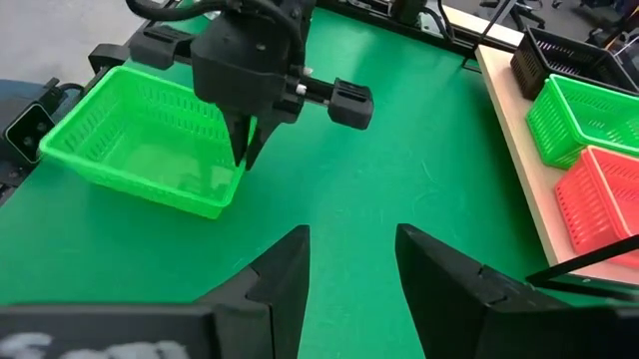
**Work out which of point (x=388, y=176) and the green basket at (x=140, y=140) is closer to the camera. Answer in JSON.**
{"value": "green basket at (x=140, y=140)"}

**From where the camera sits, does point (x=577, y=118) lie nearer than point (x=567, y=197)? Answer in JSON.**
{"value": false}

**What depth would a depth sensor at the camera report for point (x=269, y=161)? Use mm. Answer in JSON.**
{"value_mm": 368}

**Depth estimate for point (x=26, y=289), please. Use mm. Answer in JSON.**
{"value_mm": 249}

